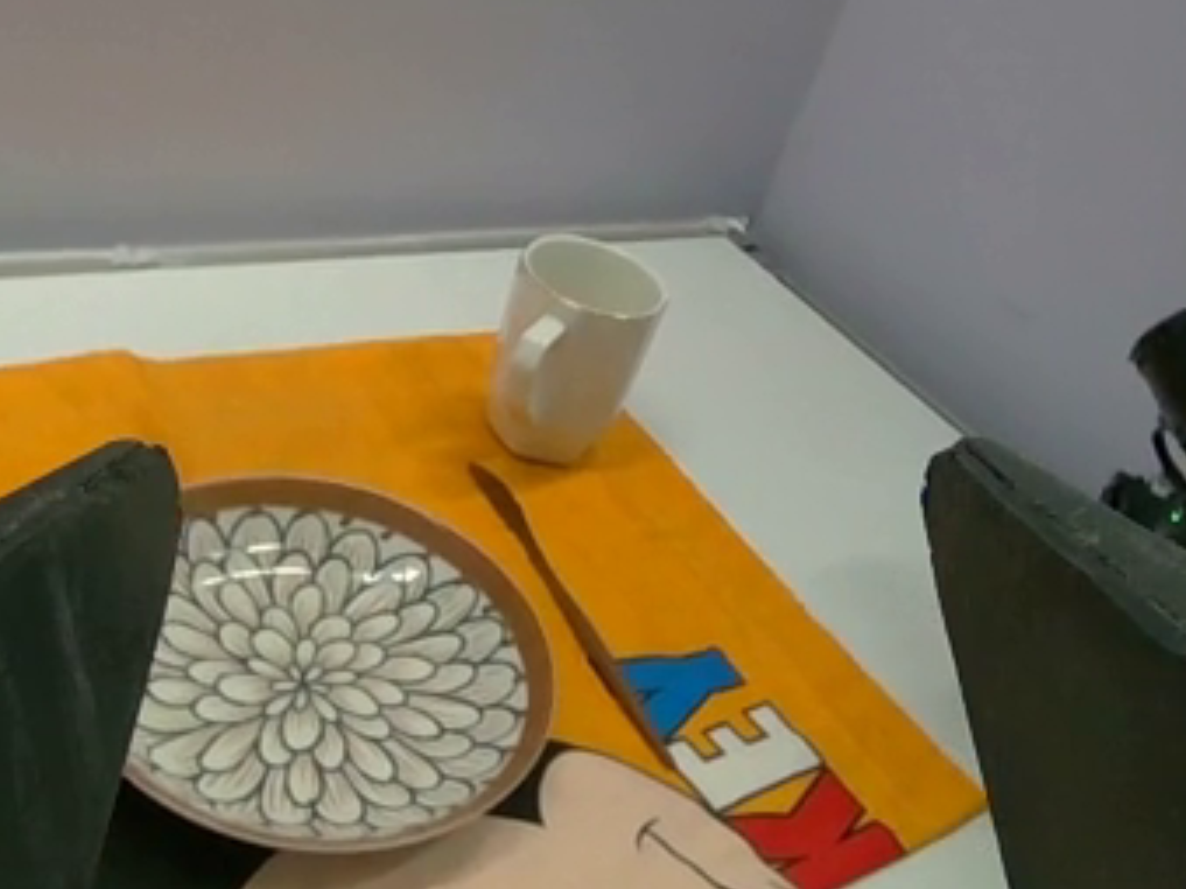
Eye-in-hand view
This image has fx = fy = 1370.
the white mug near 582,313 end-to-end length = 12.9 centimeters
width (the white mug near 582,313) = 7.7 centimeters
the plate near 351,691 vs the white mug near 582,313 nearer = The plate
